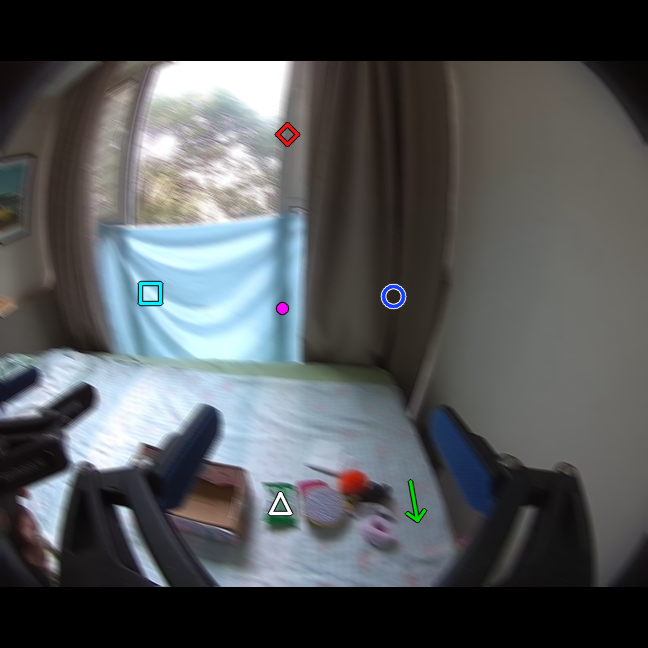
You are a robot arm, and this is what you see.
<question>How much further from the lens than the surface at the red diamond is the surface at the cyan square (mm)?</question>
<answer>Estimated 266 mm.</answer>
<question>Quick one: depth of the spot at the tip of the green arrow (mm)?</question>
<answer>Roughly 466 mm from the viewpoint.</answer>
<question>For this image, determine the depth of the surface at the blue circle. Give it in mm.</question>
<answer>Its depth is about 959 mm.</answer>
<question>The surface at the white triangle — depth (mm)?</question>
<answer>Depth: 502 mm.</answer>
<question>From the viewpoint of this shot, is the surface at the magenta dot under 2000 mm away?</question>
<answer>yes</answer>
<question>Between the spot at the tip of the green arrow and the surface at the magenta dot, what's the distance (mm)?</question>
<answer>approx 1052 mm</answer>
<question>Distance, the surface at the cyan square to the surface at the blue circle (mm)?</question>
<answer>I get 1240 mm.</answer>
